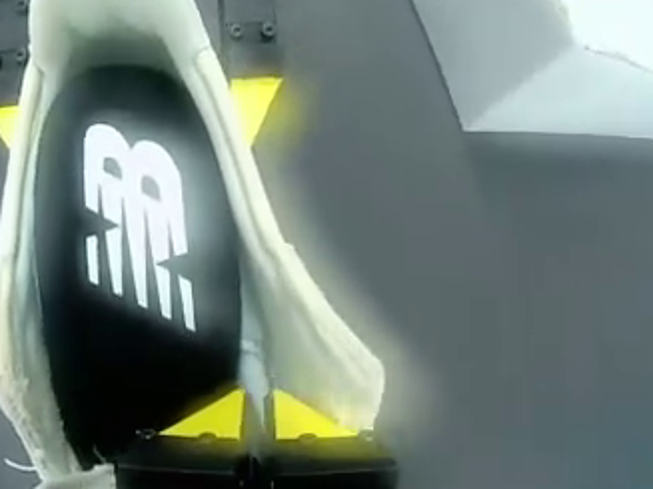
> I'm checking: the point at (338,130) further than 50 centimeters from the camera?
no
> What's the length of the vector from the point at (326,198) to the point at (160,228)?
~10.8 centimeters
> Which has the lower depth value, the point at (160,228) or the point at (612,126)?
the point at (160,228)
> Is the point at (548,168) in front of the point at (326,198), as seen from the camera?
no
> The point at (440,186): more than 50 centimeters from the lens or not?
no
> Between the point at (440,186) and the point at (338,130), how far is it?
~6.4 centimeters
